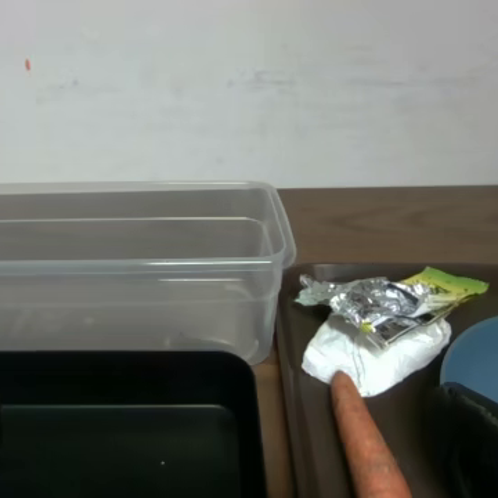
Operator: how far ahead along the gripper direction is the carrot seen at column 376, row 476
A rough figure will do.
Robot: 0.09 meters
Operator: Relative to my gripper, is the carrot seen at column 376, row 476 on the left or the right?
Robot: right
